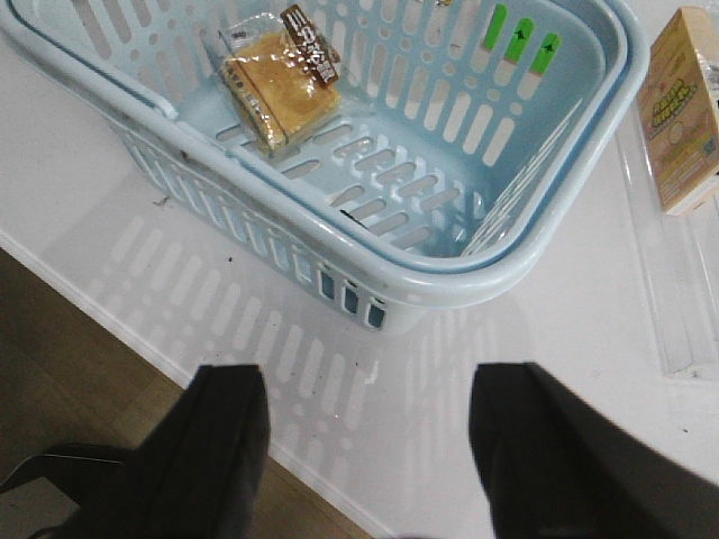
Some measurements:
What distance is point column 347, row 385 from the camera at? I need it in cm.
39.7
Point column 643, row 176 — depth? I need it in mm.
493
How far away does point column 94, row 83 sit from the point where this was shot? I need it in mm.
262
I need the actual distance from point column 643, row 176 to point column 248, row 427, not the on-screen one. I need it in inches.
19.3
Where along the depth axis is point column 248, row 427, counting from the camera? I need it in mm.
98
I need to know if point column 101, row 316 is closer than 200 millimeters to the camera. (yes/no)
no
